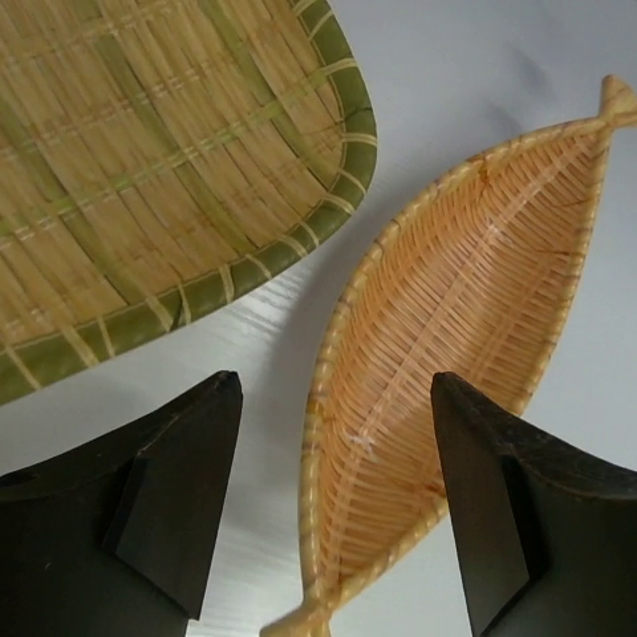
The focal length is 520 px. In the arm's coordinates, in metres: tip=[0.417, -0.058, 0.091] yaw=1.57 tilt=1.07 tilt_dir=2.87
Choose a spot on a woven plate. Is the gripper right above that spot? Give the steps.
Woven plate: at (463, 288)
Going straight down, the gripper lands at: (259, 383)
Gap right in the picture: about 0.100 m
Gap up in the picture: about 0.047 m
Picture right, in the arm's axes = (cos(yaw), sin(yaw)) = (cos(1.57), sin(1.57)) = (0.001, 1.000)
Picture up, in the arm's axes = (-sin(yaw), cos(yaw)) = (-1.000, 0.001)
Move = gap right * picture right + gap up * picture up = 0.100 * (0.001, 1.000) + 0.047 * (-1.000, 0.001) = (-0.047, 0.100) m
Goal = tip + move = (0.417, -0.058) + (-0.047, 0.100) = (0.370, 0.042) m
Length of the move = sqrt((-0.047)^2 + 0.100^2) = 0.110 m
Lined up (within 0.02 m)? 0.110 >= 0.02, so no
